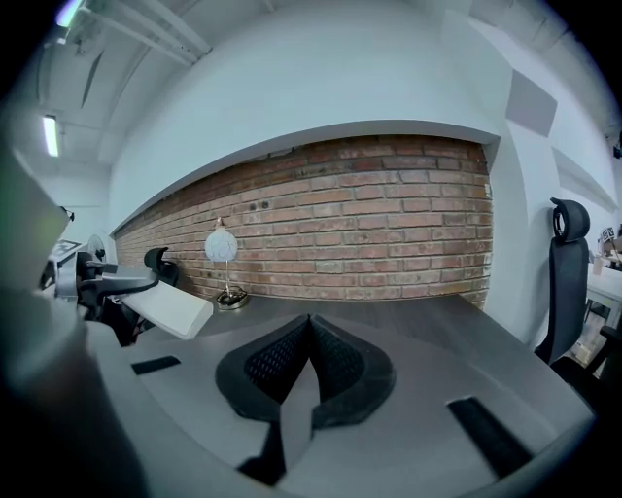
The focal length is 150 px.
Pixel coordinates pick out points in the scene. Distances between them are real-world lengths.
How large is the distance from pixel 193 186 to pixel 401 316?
1.27m

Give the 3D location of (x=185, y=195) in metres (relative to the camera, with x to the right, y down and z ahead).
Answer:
(-0.861, -0.349, 0.786)

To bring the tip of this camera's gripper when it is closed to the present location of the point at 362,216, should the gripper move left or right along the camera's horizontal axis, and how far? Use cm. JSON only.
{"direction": "right", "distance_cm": 20.4}

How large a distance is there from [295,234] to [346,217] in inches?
8.71

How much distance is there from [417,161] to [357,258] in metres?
0.46

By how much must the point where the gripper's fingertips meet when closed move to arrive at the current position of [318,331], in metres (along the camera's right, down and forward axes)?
(0.012, 0.006, -0.011)

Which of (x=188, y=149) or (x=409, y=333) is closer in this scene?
(x=409, y=333)

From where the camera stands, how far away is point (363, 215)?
540 mm

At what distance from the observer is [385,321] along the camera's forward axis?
41.5 cm

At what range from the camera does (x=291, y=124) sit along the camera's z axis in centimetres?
42.6

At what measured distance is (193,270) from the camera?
2.749 ft

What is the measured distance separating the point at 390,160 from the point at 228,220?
0.80m

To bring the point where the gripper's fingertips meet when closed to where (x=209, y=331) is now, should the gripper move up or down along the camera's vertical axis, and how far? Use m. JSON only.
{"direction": "down", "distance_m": 0.232}

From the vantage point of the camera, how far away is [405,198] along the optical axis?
0.49 m

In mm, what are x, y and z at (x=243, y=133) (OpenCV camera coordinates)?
(-276, -459, 475)

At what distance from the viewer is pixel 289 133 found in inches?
17.07

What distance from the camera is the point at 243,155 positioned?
532mm

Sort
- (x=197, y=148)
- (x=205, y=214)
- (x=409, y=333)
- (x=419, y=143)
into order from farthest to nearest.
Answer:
(x=205, y=214)
(x=197, y=148)
(x=419, y=143)
(x=409, y=333)

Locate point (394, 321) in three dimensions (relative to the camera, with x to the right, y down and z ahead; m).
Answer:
(0.263, 0.238, 0.405)

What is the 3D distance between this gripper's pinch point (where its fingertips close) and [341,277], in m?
0.51

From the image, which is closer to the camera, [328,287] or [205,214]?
[328,287]

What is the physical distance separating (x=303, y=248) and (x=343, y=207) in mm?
233

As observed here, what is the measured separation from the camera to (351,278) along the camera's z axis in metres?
0.58

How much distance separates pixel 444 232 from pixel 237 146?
0.90 meters

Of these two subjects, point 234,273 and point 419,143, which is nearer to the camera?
point 419,143

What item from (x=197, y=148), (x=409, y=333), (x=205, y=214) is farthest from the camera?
(x=205, y=214)

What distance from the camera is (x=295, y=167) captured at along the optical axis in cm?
58.1
